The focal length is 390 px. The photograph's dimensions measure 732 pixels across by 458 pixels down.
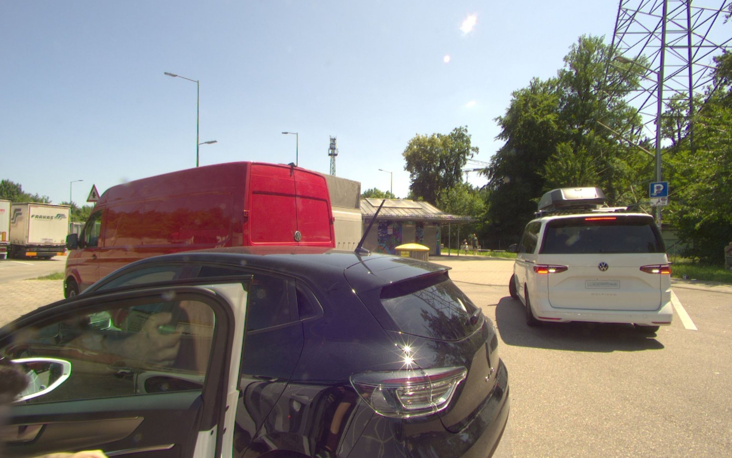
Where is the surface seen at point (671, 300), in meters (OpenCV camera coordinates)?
(4.29, 0.97, 5.43)

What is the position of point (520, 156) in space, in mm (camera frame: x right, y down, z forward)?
(20523, -9213, 51537)

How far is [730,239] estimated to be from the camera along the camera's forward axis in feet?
80.7

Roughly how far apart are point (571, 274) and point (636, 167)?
65.9 meters

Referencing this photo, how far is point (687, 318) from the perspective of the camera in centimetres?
740

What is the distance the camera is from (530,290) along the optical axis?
20.9ft

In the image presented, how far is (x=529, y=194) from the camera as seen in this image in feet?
162

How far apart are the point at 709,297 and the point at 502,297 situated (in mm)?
5411

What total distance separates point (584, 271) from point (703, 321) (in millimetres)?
3486

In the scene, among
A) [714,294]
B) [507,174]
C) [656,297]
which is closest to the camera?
[656,297]

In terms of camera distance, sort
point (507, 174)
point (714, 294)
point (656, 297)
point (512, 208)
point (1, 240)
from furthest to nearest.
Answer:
point (507, 174) → point (512, 208) → point (1, 240) → point (714, 294) → point (656, 297)

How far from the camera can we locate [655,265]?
17.9ft

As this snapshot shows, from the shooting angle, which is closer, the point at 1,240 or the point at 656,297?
the point at 656,297

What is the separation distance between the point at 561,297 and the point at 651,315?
1138 mm

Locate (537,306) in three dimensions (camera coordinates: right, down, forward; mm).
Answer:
(2677, 1161, 6007)

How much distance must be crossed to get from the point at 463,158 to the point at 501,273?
49241mm

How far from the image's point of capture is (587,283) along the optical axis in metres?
5.70

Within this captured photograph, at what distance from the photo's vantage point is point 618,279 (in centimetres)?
559

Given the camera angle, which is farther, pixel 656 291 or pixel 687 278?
pixel 687 278

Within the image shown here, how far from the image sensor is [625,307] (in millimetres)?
5525

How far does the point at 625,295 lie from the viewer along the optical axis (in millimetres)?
5526

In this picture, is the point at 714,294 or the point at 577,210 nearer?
the point at 577,210

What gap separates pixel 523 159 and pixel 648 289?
1985 inches
